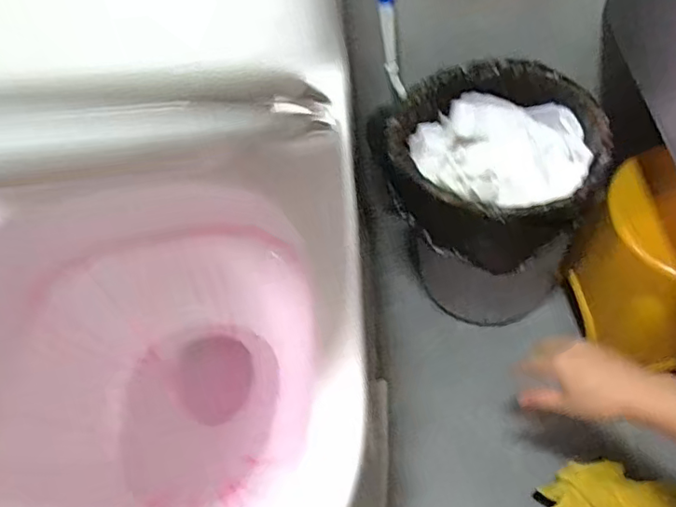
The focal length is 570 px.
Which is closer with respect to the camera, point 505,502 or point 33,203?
point 33,203

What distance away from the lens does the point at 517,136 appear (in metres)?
0.706

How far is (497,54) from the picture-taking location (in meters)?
0.753

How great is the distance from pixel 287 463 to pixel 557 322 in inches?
18.84

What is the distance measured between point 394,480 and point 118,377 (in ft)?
1.189

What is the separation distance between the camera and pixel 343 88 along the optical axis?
58.9cm

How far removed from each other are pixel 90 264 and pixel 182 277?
85mm

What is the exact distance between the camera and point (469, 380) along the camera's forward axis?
778 millimetres

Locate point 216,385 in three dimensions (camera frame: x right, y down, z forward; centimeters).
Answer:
(-12.8, 14.7, 64.7)

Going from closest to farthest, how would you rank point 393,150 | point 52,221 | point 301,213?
point 301,213
point 52,221
point 393,150

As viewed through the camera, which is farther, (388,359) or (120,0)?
(388,359)

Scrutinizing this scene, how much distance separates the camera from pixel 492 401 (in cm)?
75.8

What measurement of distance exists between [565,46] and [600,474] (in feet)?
1.813

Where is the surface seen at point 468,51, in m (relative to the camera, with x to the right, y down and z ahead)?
(0.174, -0.261, 0.753)

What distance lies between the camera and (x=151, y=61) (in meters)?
0.550

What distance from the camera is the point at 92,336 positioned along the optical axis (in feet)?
1.986

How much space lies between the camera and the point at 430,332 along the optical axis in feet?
2.704

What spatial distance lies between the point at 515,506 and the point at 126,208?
0.575 meters

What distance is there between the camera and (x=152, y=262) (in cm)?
64.7

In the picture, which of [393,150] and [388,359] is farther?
[388,359]

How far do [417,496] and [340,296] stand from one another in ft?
1.321

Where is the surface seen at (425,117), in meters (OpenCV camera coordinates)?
(0.116, -0.171, 0.738)

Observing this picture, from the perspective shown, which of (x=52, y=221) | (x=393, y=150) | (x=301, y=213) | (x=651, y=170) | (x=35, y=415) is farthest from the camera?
(x=651, y=170)
